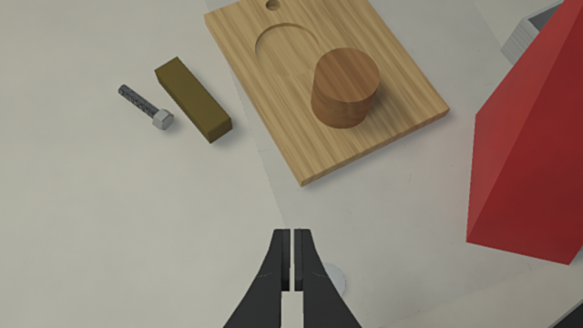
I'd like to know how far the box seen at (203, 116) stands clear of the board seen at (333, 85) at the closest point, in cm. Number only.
2.1
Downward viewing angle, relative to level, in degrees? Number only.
66
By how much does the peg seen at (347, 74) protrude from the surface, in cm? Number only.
3.4
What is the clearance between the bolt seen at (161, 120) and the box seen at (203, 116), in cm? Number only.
0.7
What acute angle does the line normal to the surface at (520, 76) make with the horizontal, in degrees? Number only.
0
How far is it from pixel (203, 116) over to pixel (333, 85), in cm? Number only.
8.8
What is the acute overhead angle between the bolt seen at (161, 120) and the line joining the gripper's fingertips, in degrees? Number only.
38
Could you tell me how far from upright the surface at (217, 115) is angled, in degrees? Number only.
90
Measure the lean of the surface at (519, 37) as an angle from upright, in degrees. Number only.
0
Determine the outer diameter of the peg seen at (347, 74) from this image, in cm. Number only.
4.1
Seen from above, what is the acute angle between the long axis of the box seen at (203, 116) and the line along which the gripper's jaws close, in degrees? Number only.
51
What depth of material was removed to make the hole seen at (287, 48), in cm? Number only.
0.4
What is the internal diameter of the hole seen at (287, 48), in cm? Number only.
4.7
